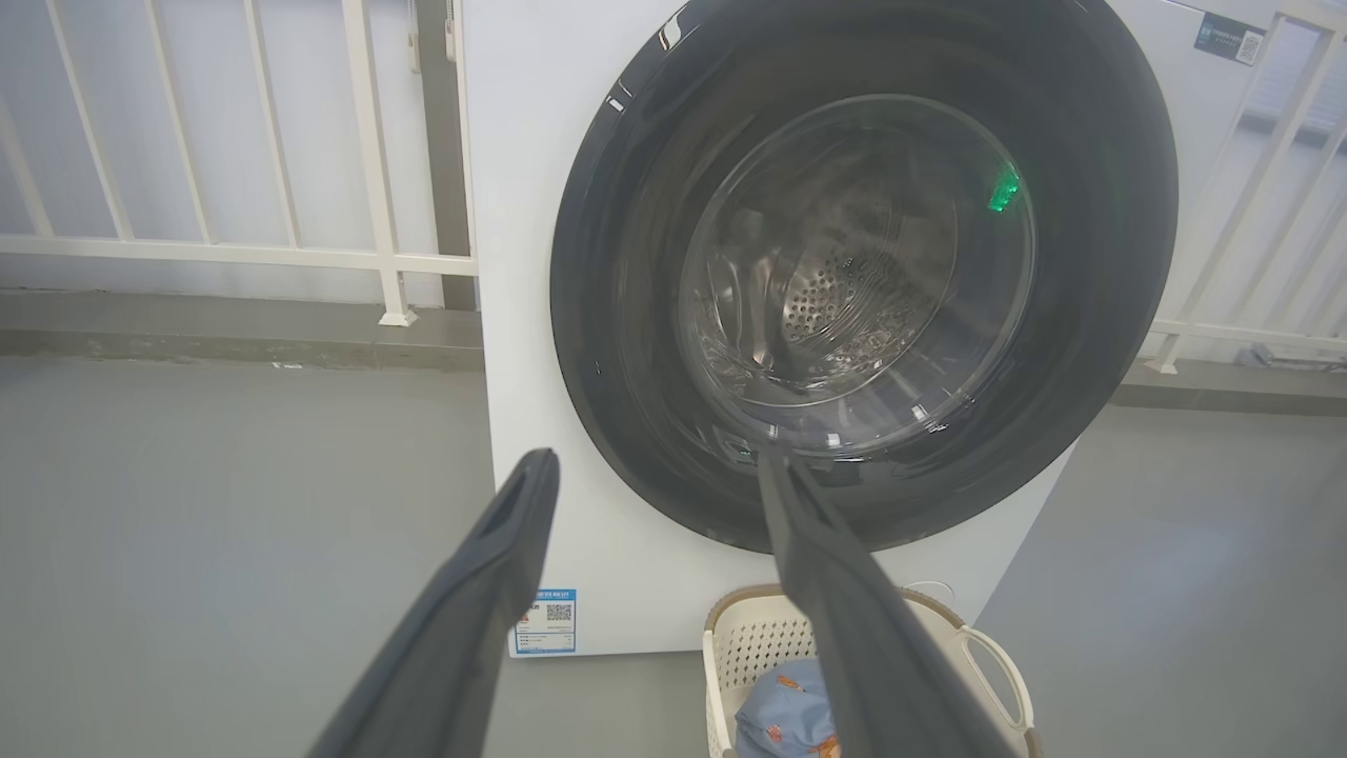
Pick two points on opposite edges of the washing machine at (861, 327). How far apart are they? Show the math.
True size ≈ 50.9 cm
Endpoints: (483, 327), (1146, 327)
Size in the image = 1146 - 483 = 663 px
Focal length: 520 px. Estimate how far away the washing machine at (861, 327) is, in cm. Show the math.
Distance from the camera = focal length × true size / size in the image = 520 × 50.9 / 663 = 39.9 cm
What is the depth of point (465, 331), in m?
1.058
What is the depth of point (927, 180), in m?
0.391
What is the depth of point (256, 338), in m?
0.981
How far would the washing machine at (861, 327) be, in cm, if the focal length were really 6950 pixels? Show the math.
Distance from the camera = focal length × true size / size in the image = 6950 × 50.9 / 663 = 533.6 cm
